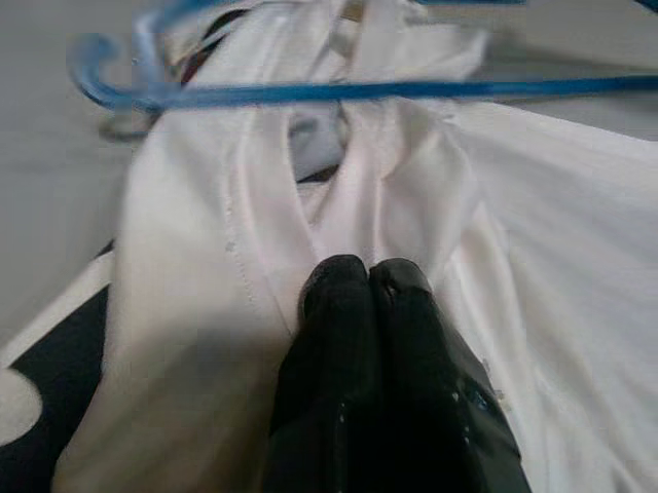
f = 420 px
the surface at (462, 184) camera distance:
12.2cm
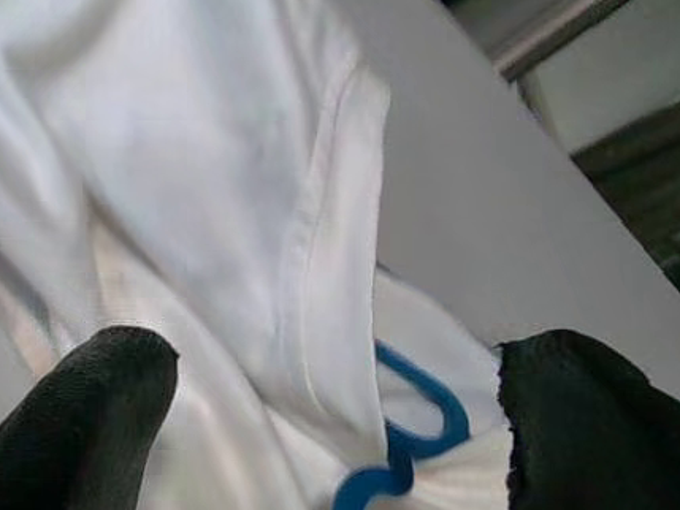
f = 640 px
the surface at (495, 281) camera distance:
32.5cm
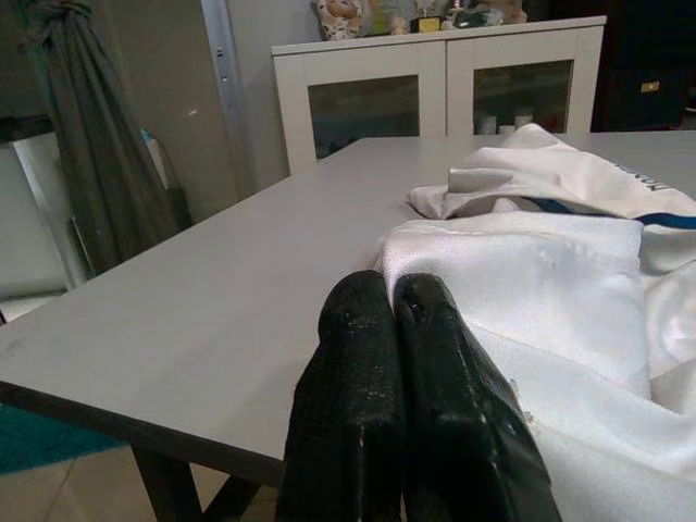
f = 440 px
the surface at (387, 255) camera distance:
10.1cm
